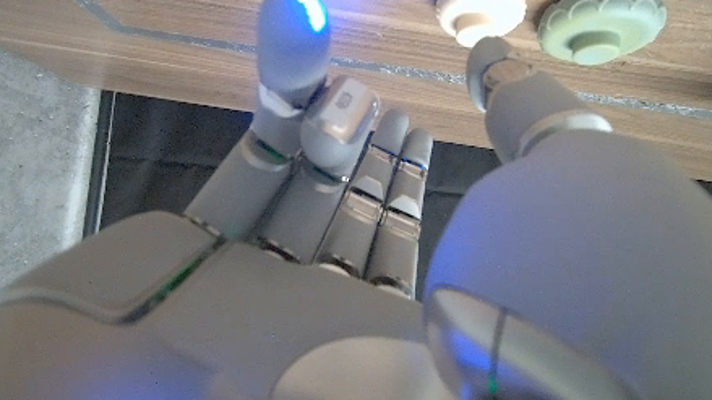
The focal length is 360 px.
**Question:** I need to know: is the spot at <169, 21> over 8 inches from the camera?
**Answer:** yes

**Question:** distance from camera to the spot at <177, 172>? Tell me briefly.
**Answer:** Maybe 24.5 inches.

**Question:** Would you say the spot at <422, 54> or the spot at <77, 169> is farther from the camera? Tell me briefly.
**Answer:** The spot at <77, 169> is the more distant one.

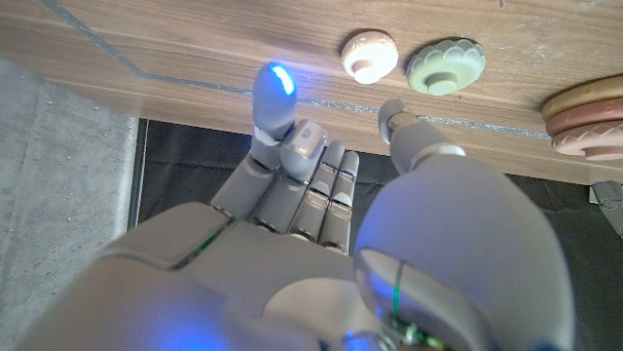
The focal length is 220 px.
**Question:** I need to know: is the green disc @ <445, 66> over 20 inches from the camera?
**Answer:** no

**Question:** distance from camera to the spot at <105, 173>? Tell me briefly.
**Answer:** Maybe 20.5 inches.

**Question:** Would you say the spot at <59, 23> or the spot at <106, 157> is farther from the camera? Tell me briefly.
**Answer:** The spot at <106, 157> is the more distant one.

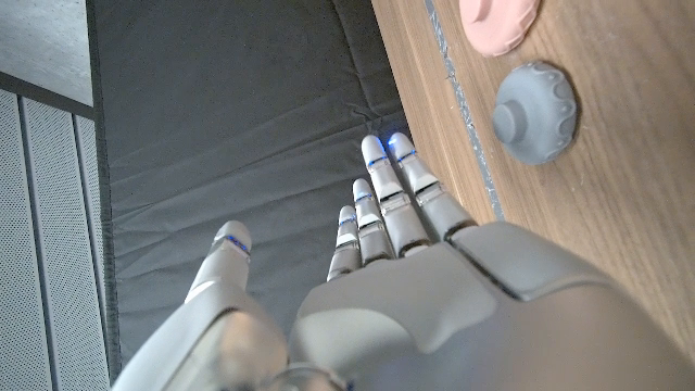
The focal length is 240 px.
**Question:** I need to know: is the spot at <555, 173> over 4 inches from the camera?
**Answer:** yes

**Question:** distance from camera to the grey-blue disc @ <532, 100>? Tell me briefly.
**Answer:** Maybe 5.7 inches.

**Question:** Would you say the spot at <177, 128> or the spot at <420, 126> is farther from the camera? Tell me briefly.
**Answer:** The spot at <177, 128> is the more distant one.

